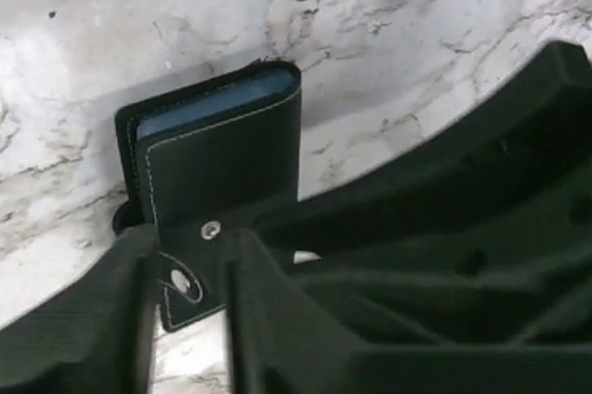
Q1. In which direction and by how much should the end effector translate sideways to align with the card holder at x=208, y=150?
A1. 0.3 centimeters right or so.

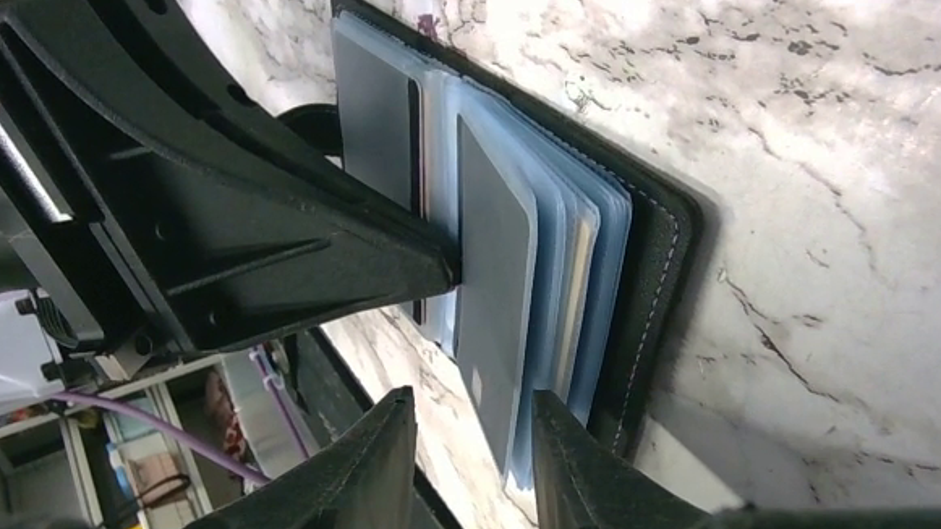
Q2. In which direction and by how much should the end effector translate sideways to align with the card holder at x=666, y=225?
A2. 3.7 centimeters right or so.

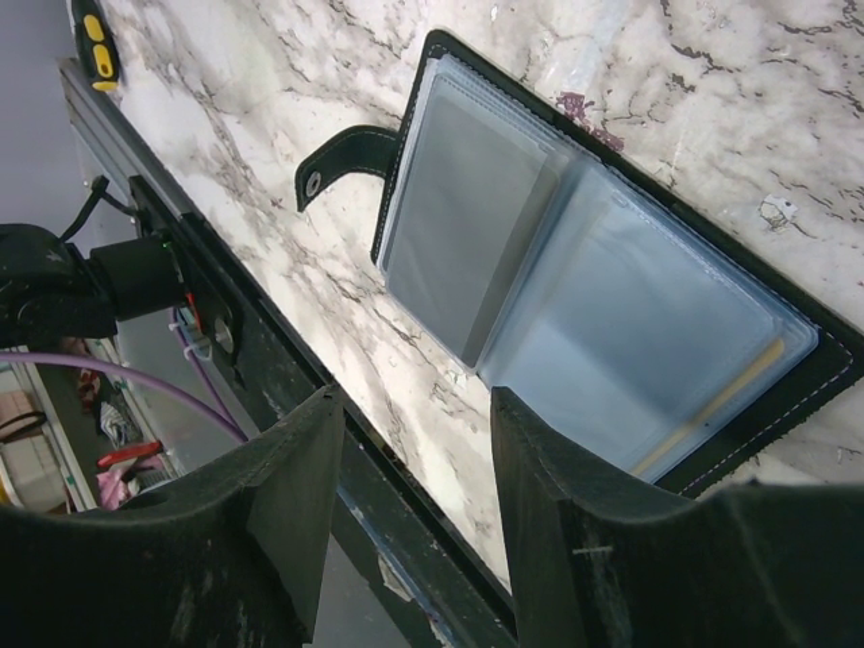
Q3. In which direction and by how much should the end effector translate sideways to align with the card holder at x=571, y=282?
A3. 4.7 centimeters right or so.

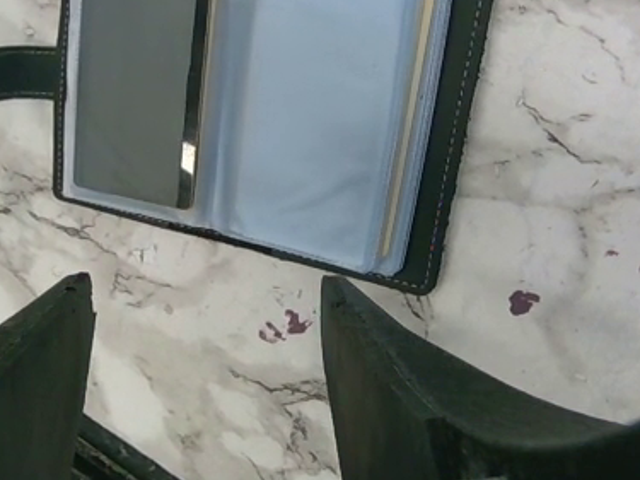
Q4. In which direction and by how much should the end effector translate sideways to align with the card holder at x=265, y=101?
A4. 1.8 centimeters right or so.

